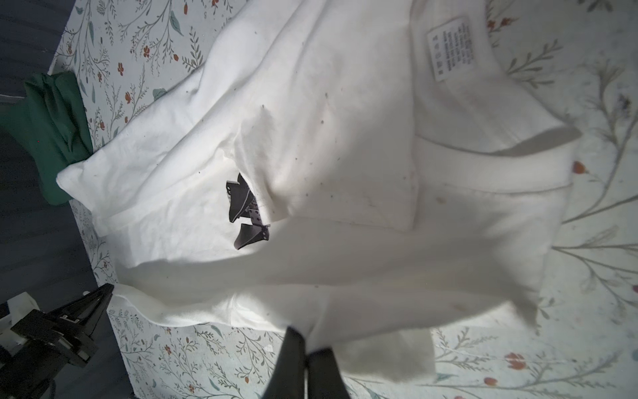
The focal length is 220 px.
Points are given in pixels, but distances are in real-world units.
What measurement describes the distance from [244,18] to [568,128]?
0.238m

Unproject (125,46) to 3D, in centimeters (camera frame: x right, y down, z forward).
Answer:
(-26.0, -19.9, 32.0)

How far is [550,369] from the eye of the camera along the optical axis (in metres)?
0.149

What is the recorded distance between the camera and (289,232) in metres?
0.236

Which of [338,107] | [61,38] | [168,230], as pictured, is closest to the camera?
[338,107]

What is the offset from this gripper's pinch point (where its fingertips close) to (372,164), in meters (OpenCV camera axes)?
(0.053, -0.073, 0.088)

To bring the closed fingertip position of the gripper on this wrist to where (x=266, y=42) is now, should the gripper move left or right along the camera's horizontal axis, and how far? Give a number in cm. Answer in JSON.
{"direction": "left", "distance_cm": 3.4}

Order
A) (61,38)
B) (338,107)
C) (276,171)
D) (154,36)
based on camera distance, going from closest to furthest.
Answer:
(338,107) → (276,171) → (154,36) → (61,38)

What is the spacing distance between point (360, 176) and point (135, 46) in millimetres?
354

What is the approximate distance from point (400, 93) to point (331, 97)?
0.054 m

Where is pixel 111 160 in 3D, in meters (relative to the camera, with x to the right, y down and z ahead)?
(-0.343, -0.055, 0.390)

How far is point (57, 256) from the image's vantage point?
546 millimetres

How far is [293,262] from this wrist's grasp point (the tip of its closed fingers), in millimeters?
148

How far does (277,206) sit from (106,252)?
0.496m

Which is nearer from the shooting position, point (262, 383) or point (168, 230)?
point (262, 383)

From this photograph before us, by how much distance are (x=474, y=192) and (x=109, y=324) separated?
0.827 meters

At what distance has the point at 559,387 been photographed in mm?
148

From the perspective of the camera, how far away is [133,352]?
50.1cm

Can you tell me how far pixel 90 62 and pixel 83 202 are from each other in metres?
0.243

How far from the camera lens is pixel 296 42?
0.175 m

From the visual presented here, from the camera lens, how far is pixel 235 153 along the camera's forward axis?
23.3 cm

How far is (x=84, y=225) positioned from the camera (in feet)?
1.696

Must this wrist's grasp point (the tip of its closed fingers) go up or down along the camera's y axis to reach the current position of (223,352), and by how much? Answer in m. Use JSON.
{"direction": "down", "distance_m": 0.169}

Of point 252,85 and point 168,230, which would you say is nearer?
point 252,85

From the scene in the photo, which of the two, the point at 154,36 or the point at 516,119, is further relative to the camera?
the point at 154,36

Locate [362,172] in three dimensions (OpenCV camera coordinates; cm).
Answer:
(4.6, -1.7, 18.7)

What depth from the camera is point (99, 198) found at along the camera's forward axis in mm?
434
